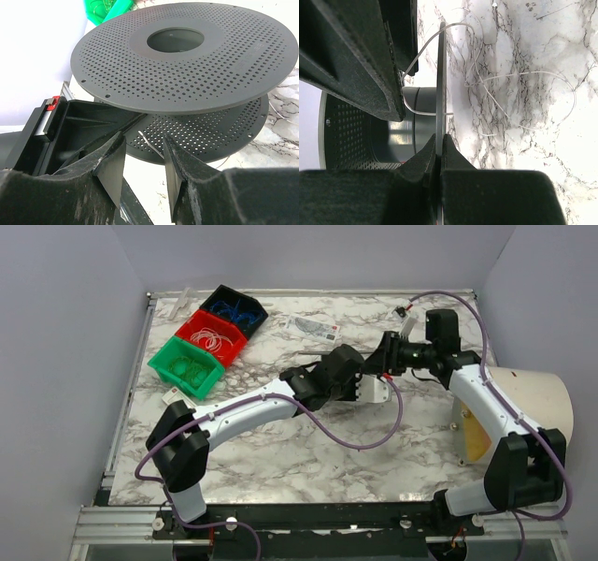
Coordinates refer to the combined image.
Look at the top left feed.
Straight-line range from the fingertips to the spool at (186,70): 62 millimetres.
